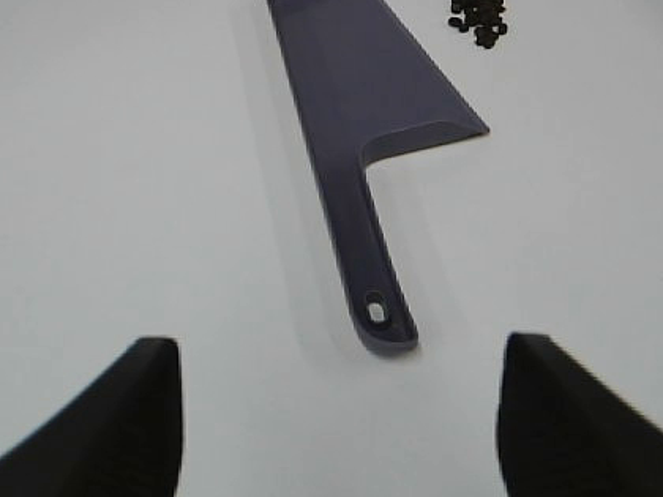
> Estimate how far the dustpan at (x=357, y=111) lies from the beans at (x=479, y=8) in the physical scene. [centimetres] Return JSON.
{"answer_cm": 14}
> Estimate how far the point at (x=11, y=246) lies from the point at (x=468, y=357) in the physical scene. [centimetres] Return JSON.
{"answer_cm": 28}
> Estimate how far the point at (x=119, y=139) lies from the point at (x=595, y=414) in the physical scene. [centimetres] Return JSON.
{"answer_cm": 48}
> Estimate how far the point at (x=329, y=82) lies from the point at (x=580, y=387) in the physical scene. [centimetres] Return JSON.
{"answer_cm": 46}
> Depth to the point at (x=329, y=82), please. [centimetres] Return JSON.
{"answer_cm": 54}
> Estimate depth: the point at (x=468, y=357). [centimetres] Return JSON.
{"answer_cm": 41}
